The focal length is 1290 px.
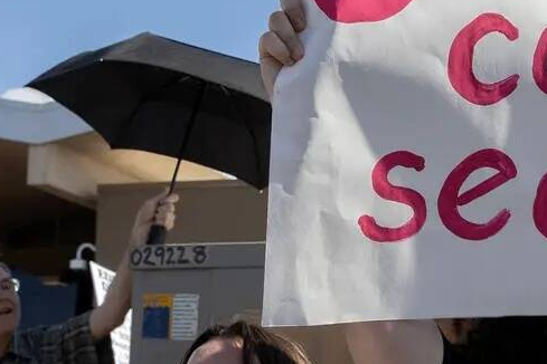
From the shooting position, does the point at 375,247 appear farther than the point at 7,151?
No

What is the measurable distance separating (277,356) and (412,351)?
21.9 inches

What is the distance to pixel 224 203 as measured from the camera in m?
12.2

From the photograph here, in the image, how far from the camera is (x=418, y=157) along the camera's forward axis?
1.81m

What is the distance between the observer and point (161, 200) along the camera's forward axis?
4.46 metres

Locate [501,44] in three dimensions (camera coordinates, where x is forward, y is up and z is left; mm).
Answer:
(1846, 200, -329)

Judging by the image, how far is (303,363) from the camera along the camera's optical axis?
2.37 metres

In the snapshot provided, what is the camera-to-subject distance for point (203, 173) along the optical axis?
12760 mm

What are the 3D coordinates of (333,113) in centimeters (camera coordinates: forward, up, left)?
(177, 9, -8)

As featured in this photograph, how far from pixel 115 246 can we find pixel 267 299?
1163 cm

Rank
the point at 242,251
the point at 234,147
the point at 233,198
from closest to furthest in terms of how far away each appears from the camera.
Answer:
the point at 242,251 → the point at 234,147 → the point at 233,198

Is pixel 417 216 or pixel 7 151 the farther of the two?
pixel 7 151

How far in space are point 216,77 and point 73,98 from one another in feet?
2.49

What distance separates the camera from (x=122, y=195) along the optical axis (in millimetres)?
13496

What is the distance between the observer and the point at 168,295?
4255 mm

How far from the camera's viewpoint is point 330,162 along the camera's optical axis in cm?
176

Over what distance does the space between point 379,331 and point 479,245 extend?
186mm

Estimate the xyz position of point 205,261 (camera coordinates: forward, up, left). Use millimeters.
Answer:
(4233, -262, 221)

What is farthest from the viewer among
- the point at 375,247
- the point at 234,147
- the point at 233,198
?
the point at 233,198

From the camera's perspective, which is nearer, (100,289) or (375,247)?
(375,247)

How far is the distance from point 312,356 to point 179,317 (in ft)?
1.95

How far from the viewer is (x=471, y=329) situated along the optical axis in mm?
2002

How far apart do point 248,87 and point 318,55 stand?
3.02m
